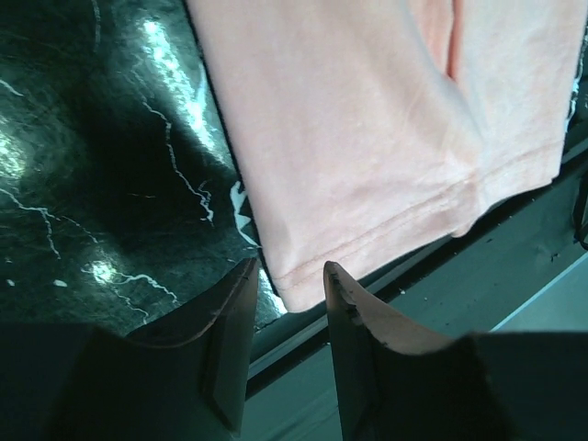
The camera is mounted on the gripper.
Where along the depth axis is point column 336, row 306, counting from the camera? Looks like 4.7 in.
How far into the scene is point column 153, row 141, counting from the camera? Roughly 5.2 in.
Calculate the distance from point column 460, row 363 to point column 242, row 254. About 5.5 in, straight-line.
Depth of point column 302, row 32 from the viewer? The camera is 5.4 in from point column 302, row 32.
